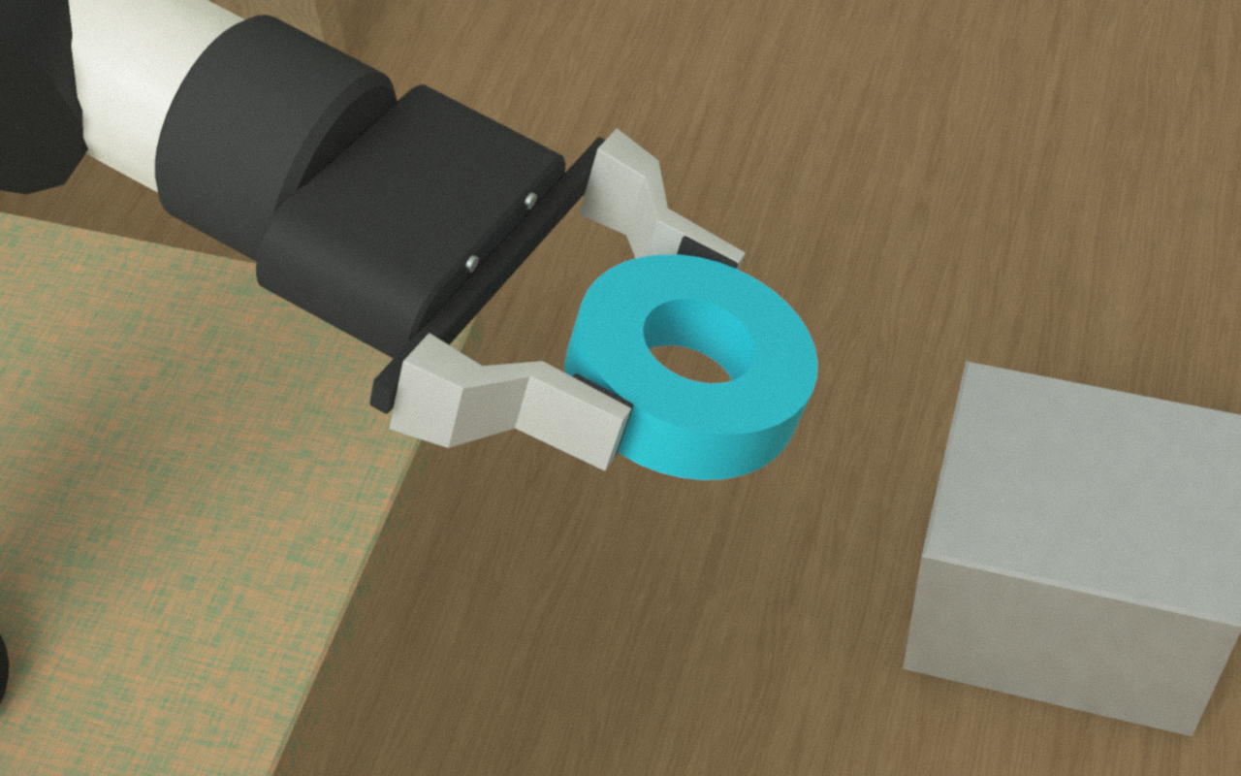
(1) I'm trying to figure out if the spot at (364,64) or the spot at (4,691) is closer to the camera. Which?
Solution: the spot at (364,64)
(2) The spot at (76,179) and the spot at (676,420): which one is nearer to the camera?
Solution: the spot at (676,420)
(3) Would you say the spot at (71,196) sits under 370 centimeters away from the camera? (Y/N)
Solution: Y
(4) Camera distance of the spot at (865,215)? No need to be exact.
Solution: 226 centimeters
(5) how far away is the spot at (343,80) from the spot at (76,179)
No need to be exact.
Solution: 199 centimeters
(6) How far does the spot at (343,80) lie from the point of view of this shot? No need to be exact.
Solution: 49 centimeters
